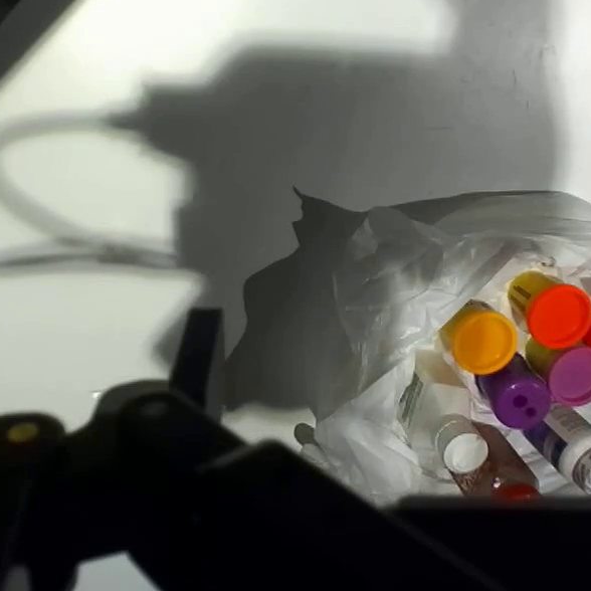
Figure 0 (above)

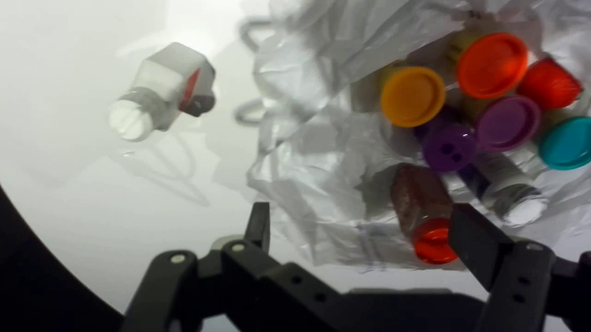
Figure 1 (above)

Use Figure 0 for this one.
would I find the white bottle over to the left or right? right
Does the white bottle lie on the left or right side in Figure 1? left
